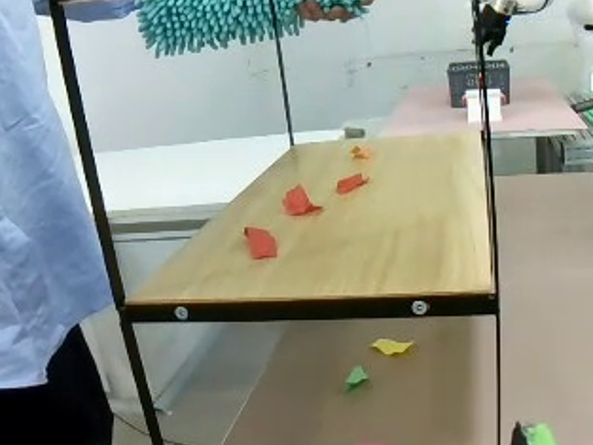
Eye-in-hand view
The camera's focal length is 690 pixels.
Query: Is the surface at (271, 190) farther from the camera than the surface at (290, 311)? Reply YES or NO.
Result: YES
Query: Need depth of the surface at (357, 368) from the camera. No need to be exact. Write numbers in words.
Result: five hundred eighty-five millimetres
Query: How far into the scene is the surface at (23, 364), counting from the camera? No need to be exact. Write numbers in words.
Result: six hundred seventeen millimetres
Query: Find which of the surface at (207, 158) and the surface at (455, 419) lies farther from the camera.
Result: the surface at (207, 158)
